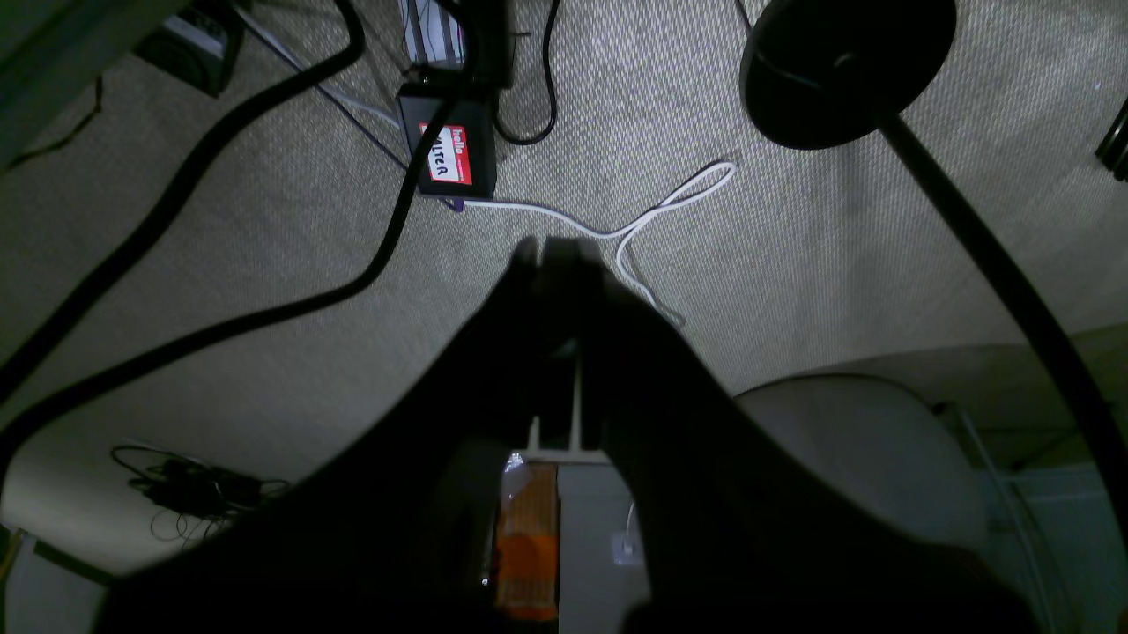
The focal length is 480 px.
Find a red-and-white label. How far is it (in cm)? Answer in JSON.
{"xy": [448, 159], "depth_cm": 57.8}
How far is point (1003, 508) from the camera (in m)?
1.246
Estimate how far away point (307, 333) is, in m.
0.962
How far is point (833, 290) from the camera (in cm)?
86.4
